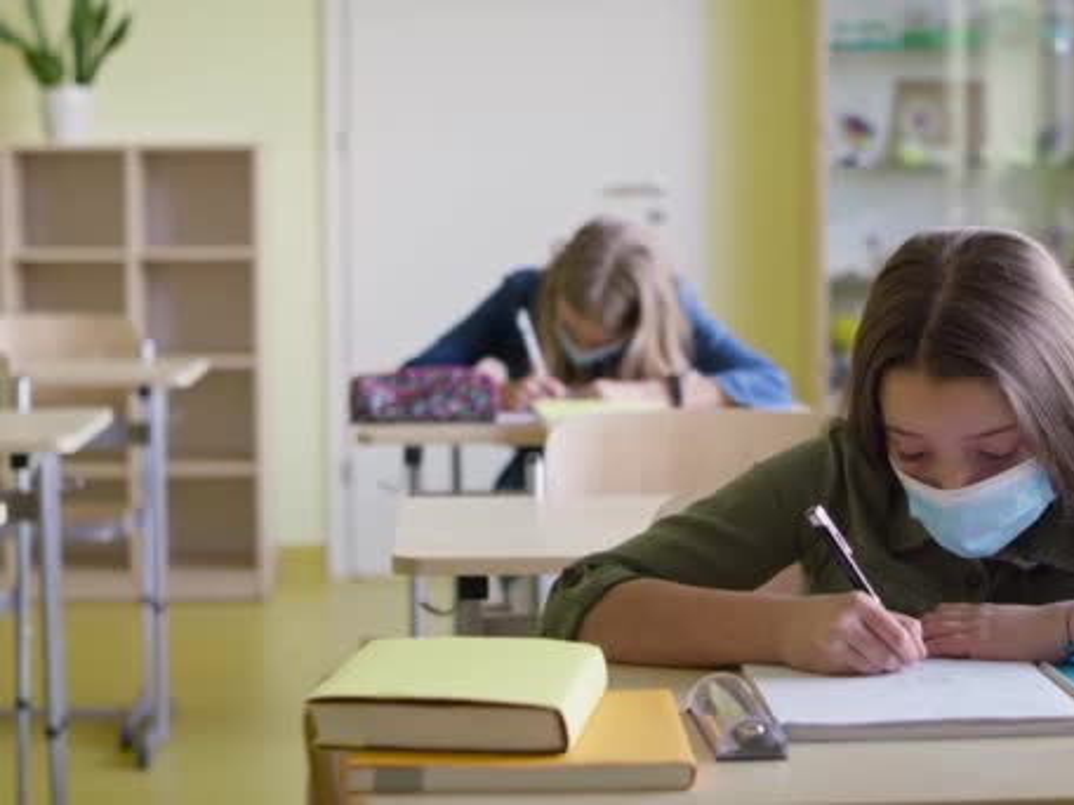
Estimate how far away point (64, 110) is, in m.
6.43
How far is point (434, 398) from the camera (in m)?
4.18
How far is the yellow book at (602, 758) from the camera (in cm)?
134.4
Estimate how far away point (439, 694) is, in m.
1.36
